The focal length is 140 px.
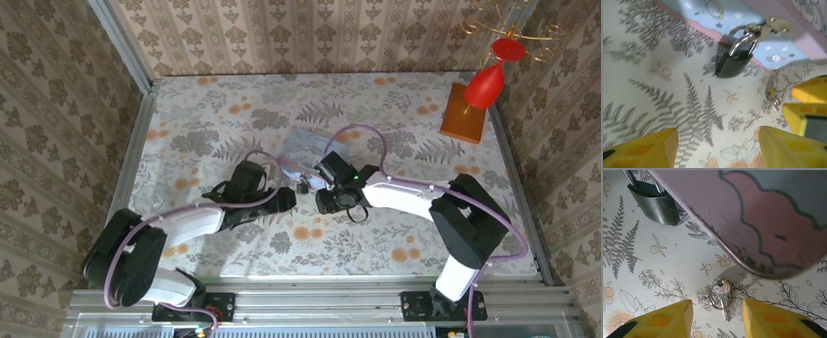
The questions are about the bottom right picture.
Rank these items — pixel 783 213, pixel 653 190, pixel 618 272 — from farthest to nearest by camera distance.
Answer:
pixel 618 272 → pixel 653 190 → pixel 783 213

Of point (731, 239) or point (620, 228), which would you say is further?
point (620, 228)

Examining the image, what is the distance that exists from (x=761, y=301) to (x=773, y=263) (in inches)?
3.44

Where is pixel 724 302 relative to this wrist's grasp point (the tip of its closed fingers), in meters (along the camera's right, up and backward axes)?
(0.006, -0.006, -0.024)

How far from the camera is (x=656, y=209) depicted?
0.321 ft

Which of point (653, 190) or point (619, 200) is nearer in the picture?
point (653, 190)

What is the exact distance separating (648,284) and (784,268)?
125 millimetres

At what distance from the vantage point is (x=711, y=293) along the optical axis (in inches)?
4.68

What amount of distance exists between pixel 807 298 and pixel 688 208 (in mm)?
116

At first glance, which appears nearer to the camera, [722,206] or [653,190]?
[722,206]

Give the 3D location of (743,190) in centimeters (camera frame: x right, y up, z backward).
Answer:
(0.7, 1.7, -3.7)

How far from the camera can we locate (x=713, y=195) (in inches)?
1.51

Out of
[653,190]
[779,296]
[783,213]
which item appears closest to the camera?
[783,213]

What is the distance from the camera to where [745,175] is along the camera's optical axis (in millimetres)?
37

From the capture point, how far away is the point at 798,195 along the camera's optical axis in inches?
1.37

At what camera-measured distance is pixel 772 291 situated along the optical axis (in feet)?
0.365

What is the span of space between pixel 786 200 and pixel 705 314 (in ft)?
0.370

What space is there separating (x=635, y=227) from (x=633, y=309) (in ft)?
0.260

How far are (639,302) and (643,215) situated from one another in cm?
8.3

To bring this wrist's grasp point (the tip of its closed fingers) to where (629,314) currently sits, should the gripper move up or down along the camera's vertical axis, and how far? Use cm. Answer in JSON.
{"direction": "down", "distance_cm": 2.4}

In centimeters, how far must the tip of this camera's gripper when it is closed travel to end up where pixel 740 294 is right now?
2.9

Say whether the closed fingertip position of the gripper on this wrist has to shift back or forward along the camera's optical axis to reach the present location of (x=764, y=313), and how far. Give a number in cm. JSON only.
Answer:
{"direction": "back", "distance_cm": 2.2}

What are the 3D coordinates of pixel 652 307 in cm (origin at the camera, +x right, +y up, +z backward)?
(-6.1, -5.1, -12.9)

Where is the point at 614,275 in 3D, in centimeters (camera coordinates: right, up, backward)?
(-9.9, -2.1, -13.2)

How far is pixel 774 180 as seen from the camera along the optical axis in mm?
36

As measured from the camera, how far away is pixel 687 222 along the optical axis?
0.117 meters

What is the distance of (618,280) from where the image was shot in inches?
5.20
